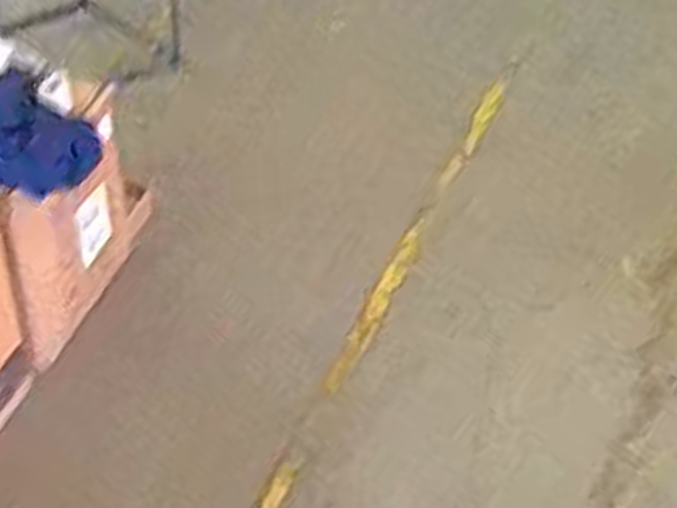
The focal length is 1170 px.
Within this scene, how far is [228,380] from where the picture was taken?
199.4 cm

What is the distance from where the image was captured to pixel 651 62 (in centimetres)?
269.6

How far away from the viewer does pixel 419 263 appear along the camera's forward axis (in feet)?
7.369

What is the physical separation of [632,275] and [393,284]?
42.4cm

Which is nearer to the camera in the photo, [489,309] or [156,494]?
[156,494]

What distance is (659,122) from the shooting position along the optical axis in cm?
254.2

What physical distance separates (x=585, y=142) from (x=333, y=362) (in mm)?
811

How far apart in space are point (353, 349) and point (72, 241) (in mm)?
529

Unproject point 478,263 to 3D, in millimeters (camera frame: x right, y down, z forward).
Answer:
(259, 19, 2260)

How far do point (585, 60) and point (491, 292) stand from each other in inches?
30.25

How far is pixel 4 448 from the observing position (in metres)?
1.839

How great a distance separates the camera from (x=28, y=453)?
1844 mm

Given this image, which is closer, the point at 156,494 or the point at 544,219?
the point at 156,494

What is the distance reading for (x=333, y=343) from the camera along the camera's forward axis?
6.855 ft

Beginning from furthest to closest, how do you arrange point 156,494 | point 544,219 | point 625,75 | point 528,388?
point 625,75, point 544,219, point 528,388, point 156,494

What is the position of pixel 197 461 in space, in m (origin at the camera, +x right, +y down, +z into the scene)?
(-0.226, 0.334, 1.854)

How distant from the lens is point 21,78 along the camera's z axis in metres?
1.951

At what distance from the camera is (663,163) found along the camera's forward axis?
244.1cm

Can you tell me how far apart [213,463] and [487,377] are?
49.6 cm

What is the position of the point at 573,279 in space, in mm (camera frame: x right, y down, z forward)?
(423, 48, 2206)

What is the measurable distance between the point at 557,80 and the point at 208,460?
1.285 meters

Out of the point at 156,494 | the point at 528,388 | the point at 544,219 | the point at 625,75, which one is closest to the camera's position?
the point at 156,494

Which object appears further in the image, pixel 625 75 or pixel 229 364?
pixel 625 75
